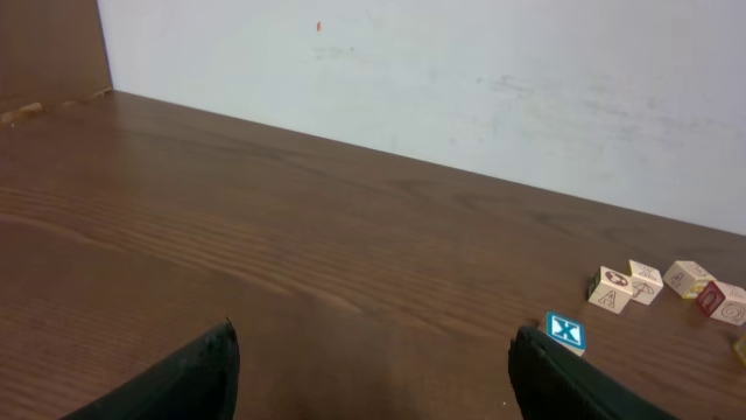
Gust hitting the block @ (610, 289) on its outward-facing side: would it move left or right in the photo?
Left

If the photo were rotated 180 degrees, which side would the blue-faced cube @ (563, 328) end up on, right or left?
Left

